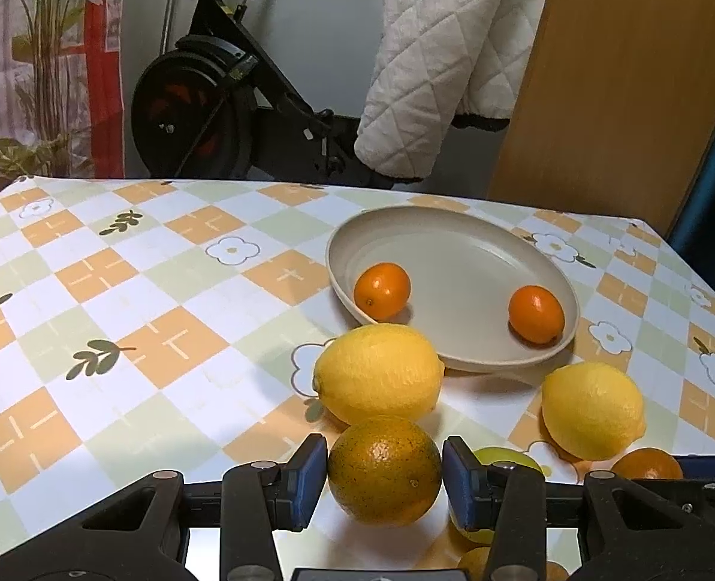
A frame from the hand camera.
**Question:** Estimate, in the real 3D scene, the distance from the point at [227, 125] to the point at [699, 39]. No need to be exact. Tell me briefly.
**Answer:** Roughly 110 cm in a straight line.

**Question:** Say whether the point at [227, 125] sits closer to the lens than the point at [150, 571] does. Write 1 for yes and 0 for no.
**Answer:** 0

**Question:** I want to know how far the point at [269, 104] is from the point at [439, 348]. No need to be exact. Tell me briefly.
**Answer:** Close to 106 cm.

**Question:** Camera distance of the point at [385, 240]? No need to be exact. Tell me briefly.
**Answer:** The depth is 38 cm.

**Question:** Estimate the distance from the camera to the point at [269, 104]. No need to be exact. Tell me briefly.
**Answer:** I'd estimate 115 cm.

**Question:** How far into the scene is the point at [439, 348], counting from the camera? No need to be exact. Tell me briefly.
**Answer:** 29 cm.

